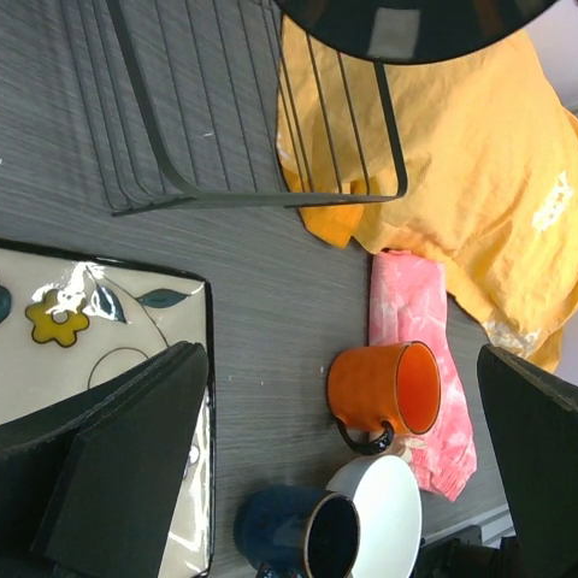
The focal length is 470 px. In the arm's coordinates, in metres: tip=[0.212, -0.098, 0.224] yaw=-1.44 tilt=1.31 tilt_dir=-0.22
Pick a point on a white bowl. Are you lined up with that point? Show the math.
White bowl: at (381, 484)
Going straight down, the gripper lands at: (57, 380)
Gap right in the picture ~ 0.264 m
Gap up in the picture ~ -0.078 m
Picture right, in the arm's axes = (cos(yaw), sin(yaw)) = (cos(-1.44), sin(-1.44)) = (0.130, -0.991)
Picture up, in the arm's axes = (-sin(yaw), cos(yaw)) = (0.991, 0.130)
Move = gap right * picture right + gap up * picture up = 0.264 * (0.130, -0.991) + (-0.078) * (0.991, 0.130) = (-0.043, -0.272) m
Target = tip + move = (0.212, -0.098) + (-0.043, -0.272) = (0.169, -0.370) m
Length of the move = sqrt((-0.043)**2 + (-0.272)**2) = 0.275 m
Lined up (within 0.02 m)? 0.275 >= 0.02, so no
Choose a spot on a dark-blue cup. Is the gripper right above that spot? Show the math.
Dark-blue cup: at (293, 530)
Going straight down, the gripper lands at: (57, 380)
Gap right in the picture ~ 0.145 m
Gap up in the picture ~ -0.096 m
Picture right, in the arm's axes = (cos(yaw), sin(yaw)) = (cos(-1.44), sin(-1.44)) = (0.130, -0.991)
Picture up, in the arm's axes = (-sin(yaw), cos(yaw)) = (0.991, 0.130)
Move = gap right * picture right + gap up * picture up = 0.145 * (0.130, -0.991) + (-0.096) * (0.991, 0.130) = (-0.076, -0.156) m
Target = tip + move = (0.212, -0.098) + (-0.076, -0.156) = (0.136, -0.254) m
Length of the move = sqrt((-0.076)**2 + (-0.156)**2) = 0.174 m
Lined up (within 0.02 m)? 0.174 >= 0.02, so no
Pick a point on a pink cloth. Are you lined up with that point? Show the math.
Pink cloth: at (407, 294)
Going straight down, the gripper lands at: (57, 380)
Gap right in the picture ~ 0.354 m
Gap up in the picture ~ 0.121 m
Picture right, in the arm's axes = (cos(yaw), sin(yaw)) = (cos(-1.44), sin(-1.44)) = (0.130, -0.991)
Picture up, in the arm's axes = (-sin(yaw), cos(yaw)) = (0.991, 0.130)
Move = gap right * picture right + gap up * picture up = 0.354 * (0.130, -0.991) + 0.121 * (0.991, 0.130) = (0.166, -0.335) m
Target = tip + move = (0.212, -0.098) + (0.166, -0.335) = (0.378, -0.433) m
Length of the move = sqrt(0.166**2 + (-0.335)**2) = 0.374 m
Lined up (within 0.02 m)? 0.374 >= 0.02, so no
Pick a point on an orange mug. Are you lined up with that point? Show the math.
Orange mug: at (383, 388)
Going straight down, the gripper lands at: (57, 380)
Gap right in the picture ~ 0.257 m
Gap up in the picture ~ 0.007 m
Picture right, in the arm's axes = (cos(yaw), sin(yaw)) = (cos(-1.44), sin(-1.44)) = (0.130, -0.991)
Picture up, in the arm's axes = (-sin(yaw), cos(yaw)) = (0.991, 0.130)
Move = gap right * picture right + gap up * picture up = 0.257 * (0.130, -0.991) + 0.007 * (0.991, 0.130) = (0.040, -0.254) m
Target = tip + move = (0.212, -0.098) + (0.040, -0.254) = (0.252, -0.352) m
Length of the move = sqrt(0.040**2 + (-0.254)**2) = 0.257 m
Lined up (within 0.02 m)? 0.257 >= 0.02, so no
